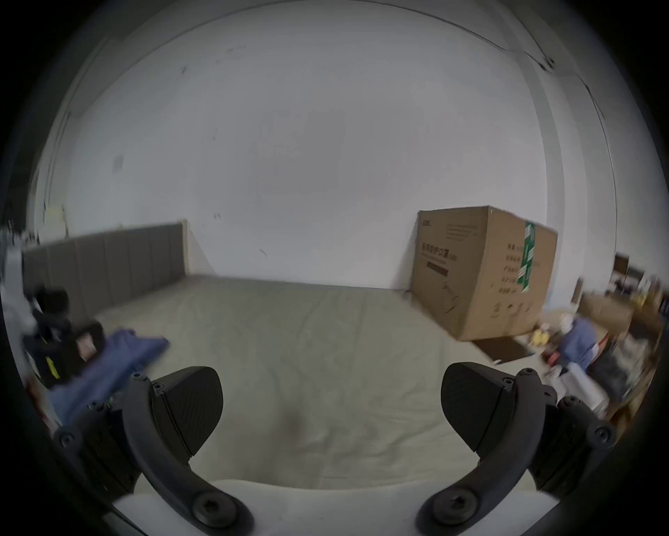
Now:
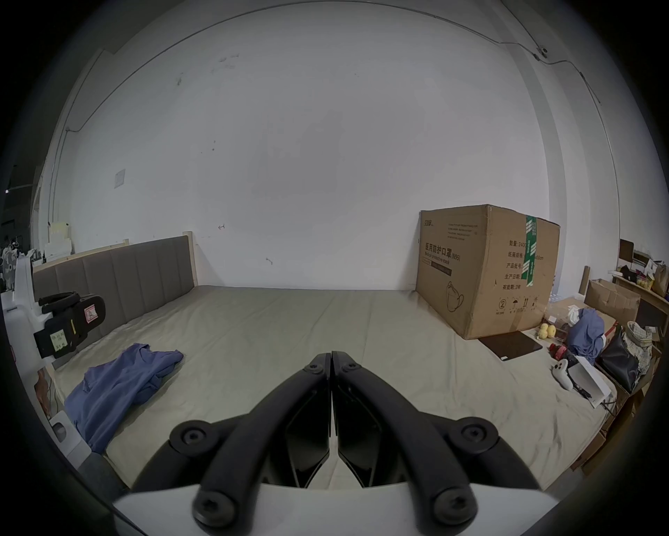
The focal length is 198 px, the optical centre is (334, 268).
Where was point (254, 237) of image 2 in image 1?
[249, 227]
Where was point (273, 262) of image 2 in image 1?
[266, 254]
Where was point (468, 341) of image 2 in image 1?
[461, 343]
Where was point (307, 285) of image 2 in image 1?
[300, 280]
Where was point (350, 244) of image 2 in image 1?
[345, 240]
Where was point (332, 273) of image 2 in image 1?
[326, 268]
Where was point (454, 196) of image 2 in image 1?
[453, 199]
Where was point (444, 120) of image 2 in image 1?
[448, 123]
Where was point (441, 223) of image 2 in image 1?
[440, 224]
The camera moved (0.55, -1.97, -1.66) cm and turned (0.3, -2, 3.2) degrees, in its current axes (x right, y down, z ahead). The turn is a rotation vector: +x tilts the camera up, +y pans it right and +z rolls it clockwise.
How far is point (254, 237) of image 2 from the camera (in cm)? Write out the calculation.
In image 1: (249, 227)
Lens distortion: too large to triangulate
Depth ≈ 115.3 cm
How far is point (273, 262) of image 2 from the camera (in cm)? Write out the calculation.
In image 1: (266, 254)
Lens distortion: small
Corrected for the turn = (266, 254) rotated by (-0.3, 2, -3.2) degrees = (273, 259)
Shift in y = 259 - 262 = -3 px, too small to triangulate
Depth ≈ 118.5 cm
